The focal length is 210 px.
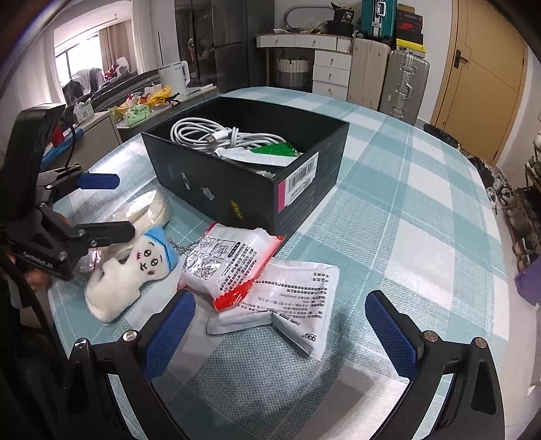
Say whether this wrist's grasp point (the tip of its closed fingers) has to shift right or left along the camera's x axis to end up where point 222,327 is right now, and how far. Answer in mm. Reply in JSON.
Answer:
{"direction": "left", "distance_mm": 36}

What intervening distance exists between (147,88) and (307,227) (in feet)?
3.96

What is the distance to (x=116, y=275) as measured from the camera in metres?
0.11

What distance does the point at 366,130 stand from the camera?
1.073 ft

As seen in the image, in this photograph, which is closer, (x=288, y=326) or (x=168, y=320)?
(x=168, y=320)

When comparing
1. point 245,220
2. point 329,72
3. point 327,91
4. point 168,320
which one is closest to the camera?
point 168,320

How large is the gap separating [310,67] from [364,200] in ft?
6.78

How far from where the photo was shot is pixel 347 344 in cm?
12.0

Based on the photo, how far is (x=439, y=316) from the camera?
0.409 feet

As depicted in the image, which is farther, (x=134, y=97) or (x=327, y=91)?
(x=327, y=91)

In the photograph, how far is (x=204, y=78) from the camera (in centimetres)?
216.0

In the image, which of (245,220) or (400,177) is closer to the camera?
(245,220)

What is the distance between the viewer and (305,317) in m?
0.12

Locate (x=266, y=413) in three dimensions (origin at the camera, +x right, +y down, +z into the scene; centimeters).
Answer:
(-0.9, 10.8, 9.1)

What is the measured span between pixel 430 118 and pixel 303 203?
7.694ft

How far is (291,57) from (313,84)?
55.5 cm

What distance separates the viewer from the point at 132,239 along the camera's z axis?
0.464 ft

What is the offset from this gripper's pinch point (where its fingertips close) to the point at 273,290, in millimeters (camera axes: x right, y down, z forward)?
(-6, 0, 1)

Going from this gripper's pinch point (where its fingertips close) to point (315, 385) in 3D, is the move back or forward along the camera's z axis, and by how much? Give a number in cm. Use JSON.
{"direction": "back", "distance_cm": 2.6}

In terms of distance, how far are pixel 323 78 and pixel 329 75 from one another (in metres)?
0.06

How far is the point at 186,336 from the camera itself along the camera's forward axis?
119mm

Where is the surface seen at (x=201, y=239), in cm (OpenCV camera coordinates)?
(-5.7, 0.4, 14.4)

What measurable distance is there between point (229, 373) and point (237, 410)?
26mm

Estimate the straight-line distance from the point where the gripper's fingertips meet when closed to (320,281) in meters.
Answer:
0.03

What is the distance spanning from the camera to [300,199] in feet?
0.49

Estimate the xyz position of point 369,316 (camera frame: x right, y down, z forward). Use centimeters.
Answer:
(5.0, 4.6, 10.3)

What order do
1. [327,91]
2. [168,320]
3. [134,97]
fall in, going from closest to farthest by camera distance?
[168,320] → [134,97] → [327,91]
